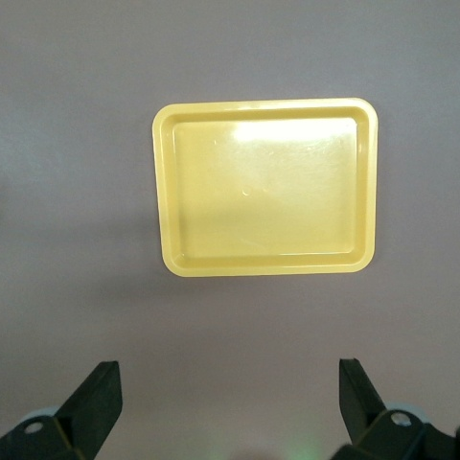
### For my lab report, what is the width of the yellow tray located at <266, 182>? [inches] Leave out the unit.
12.9

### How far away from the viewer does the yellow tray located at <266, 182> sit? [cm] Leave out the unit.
58.5

